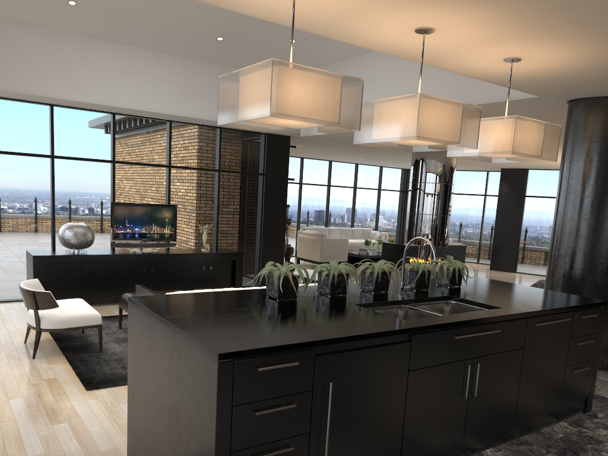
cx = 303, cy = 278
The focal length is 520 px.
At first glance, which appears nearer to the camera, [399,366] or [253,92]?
[253,92]

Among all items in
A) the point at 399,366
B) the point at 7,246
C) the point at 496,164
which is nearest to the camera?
the point at 399,366

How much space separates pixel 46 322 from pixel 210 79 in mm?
4496

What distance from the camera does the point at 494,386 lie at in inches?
125

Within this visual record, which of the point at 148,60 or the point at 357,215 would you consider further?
the point at 357,215

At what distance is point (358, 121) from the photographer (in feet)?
8.78

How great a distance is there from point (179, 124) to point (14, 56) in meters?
2.49

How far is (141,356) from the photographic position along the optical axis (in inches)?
112

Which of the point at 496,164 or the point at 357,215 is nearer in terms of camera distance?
the point at 496,164

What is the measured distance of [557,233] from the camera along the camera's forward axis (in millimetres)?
5096

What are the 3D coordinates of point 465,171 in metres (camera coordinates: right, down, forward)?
(4.83, -3.19, 15.72)

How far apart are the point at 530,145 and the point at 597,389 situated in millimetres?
2259

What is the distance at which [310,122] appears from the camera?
2.51 meters

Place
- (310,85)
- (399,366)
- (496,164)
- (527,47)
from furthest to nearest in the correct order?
1. (496,164)
2. (527,47)
3. (399,366)
4. (310,85)

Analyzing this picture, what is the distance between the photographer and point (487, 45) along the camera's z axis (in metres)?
3.42

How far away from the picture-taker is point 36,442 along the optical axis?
135 inches

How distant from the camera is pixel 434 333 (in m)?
2.77

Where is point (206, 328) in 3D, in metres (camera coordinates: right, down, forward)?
(-0.45, 0.23, 2.41)

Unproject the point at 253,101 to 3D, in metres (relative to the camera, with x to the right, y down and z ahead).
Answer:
(-0.24, -0.84, 2.50)

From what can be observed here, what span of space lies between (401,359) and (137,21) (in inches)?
233

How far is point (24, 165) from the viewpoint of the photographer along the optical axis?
7156 millimetres

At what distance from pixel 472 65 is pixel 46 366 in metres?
4.47

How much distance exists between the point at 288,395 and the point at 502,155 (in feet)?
8.41
